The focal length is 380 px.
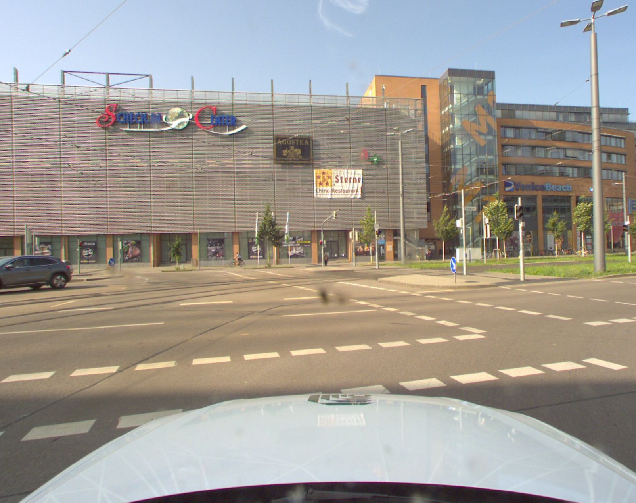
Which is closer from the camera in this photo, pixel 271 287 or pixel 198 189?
pixel 271 287

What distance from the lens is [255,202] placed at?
52577 mm

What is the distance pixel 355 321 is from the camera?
7.85 meters

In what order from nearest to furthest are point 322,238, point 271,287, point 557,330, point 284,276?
point 557,330
point 271,287
point 284,276
point 322,238

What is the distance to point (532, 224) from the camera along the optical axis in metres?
64.4

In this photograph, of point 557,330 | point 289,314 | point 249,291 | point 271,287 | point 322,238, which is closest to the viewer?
point 557,330

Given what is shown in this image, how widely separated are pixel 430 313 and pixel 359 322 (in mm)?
1977

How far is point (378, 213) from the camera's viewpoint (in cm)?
5479

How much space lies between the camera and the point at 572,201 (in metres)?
66.5

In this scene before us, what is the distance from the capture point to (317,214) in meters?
53.6

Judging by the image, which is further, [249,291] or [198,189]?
[198,189]

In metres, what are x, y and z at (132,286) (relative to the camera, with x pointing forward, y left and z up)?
(18.76, 8.82, -1.66)

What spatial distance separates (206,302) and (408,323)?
624cm

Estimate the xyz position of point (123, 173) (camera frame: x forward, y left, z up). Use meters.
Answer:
(50.92, 25.10, 9.96)

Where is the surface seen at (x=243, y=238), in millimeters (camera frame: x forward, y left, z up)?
(52994, 10067, 1815)

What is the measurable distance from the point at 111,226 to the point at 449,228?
141 ft

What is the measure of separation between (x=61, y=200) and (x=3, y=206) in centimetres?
656

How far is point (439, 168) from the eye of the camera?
2434 inches

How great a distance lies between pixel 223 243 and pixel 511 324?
48338 mm

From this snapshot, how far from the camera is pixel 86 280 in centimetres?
2441

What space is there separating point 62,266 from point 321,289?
43.0 ft

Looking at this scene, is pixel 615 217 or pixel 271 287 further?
pixel 615 217

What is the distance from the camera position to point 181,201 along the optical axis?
5147 centimetres
